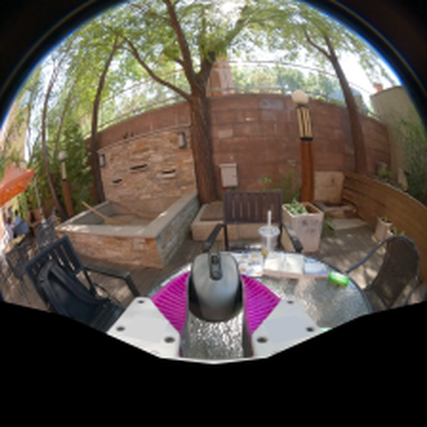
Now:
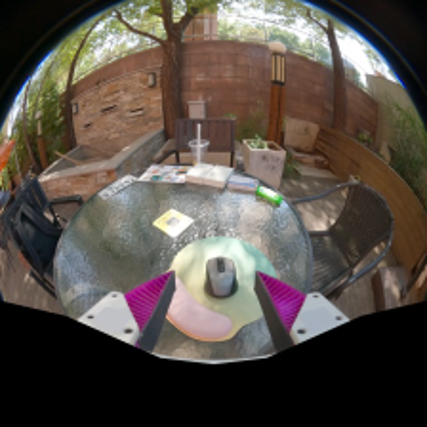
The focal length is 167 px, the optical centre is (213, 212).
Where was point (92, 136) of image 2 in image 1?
[122, 193]
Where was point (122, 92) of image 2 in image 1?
[152, 151]
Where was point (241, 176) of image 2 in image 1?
[311, 262]
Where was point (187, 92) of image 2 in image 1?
[218, 154]
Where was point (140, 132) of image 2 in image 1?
[173, 195]
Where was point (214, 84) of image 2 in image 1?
[243, 145]
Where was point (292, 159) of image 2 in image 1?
[324, 214]
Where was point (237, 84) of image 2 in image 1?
[264, 143]
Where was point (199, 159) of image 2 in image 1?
[269, 247]
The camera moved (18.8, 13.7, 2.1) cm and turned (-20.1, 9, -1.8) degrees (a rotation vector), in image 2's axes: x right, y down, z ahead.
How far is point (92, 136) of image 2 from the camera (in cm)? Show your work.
Same point in image 1: (122, 193)
Lens distortion: too large to triangulate
Estimated depth ~ 292.7 cm
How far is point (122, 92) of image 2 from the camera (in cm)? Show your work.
Same point in image 1: (152, 151)
Lens distortion: too large to triangulate
Estimated depth ~ 234.3 cm
